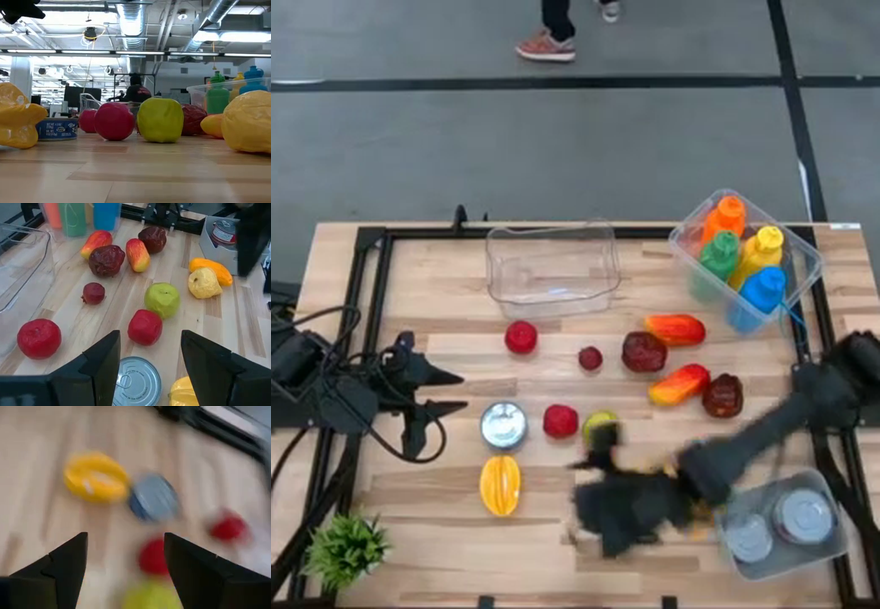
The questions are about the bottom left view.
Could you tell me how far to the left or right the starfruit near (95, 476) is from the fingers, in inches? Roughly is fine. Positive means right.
-1

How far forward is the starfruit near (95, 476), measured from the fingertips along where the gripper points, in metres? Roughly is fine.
0.17

